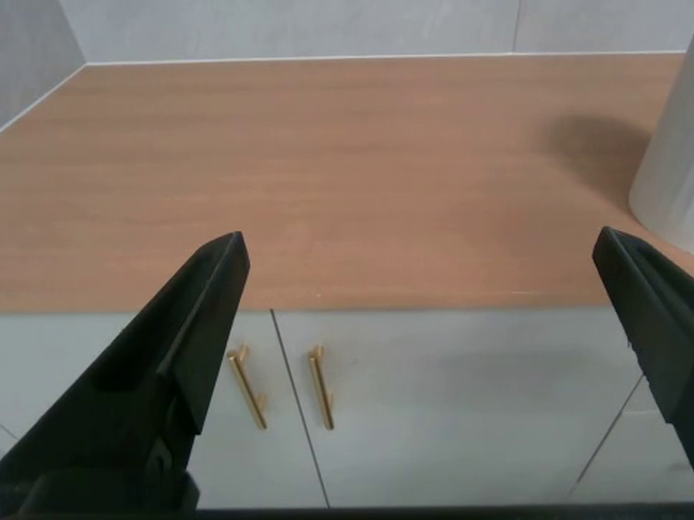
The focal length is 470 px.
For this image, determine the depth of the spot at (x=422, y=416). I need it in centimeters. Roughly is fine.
About 58 centimeters.
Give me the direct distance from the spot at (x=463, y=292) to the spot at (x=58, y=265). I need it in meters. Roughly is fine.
Around 0.38 meters.
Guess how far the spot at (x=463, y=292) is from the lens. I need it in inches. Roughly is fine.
16 inches.
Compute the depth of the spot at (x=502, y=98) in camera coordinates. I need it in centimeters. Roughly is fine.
Around 70 centimeters.
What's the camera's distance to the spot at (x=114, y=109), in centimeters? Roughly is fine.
Estimated at 74 centimeters.
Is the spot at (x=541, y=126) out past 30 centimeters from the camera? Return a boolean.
True
